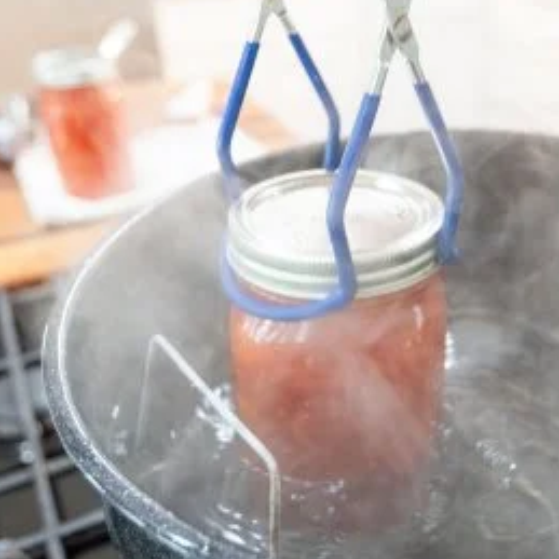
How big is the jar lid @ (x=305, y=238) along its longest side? In the real world, the longest dimension of the jar lid @ (x=305, y=238) is about 9.5 centimeters.
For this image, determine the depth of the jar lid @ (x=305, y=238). The jar lid @ (x=305, y=238) appears at a camera distance of 47.4 centimeters.
